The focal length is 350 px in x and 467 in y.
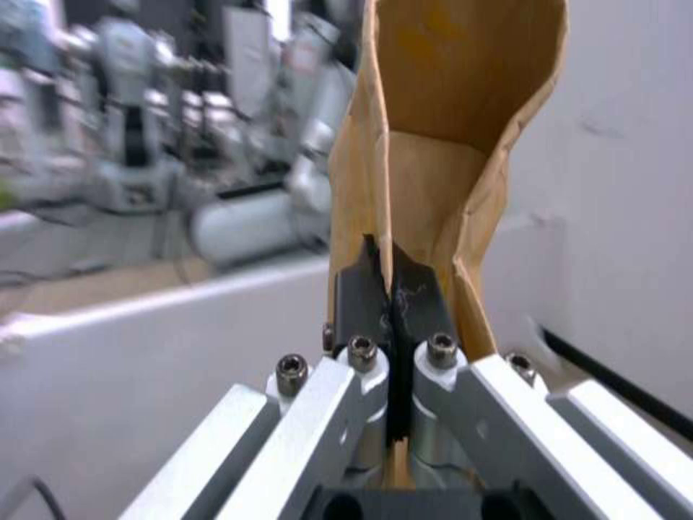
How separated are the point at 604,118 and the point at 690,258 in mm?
415

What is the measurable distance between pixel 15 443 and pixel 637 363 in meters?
1.596

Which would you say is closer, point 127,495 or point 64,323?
point 64,323

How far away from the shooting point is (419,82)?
0.190 metres

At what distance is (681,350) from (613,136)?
543mm

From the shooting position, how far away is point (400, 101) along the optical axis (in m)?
0.199

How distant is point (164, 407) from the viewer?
0.640 meters

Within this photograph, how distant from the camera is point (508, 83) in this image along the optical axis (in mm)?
175

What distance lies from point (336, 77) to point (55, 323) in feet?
2.669

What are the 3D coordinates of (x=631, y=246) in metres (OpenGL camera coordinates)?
(0.935, 0.038, -1.145)

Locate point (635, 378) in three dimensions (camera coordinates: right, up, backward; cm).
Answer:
(96.3, -29.2, -116.2)

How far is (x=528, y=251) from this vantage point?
1.188 meters

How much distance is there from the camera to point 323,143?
1.030m

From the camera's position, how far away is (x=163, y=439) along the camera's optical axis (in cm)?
65.4

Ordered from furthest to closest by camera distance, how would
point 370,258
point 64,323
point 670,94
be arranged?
point 670,94 > point 64,323 > point 370,258

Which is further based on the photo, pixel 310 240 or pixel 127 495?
pixel 310 240

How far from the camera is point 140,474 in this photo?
645mm

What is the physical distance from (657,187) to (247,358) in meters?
1.261

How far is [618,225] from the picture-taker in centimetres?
117.2

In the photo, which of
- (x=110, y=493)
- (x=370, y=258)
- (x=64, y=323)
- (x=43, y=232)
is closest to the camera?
(x=370, y=258)

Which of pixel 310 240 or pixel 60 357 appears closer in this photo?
pixel 60 357

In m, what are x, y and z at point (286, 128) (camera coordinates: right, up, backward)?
(-0.225, 0.364, -1.266)

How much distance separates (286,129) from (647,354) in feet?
4.399
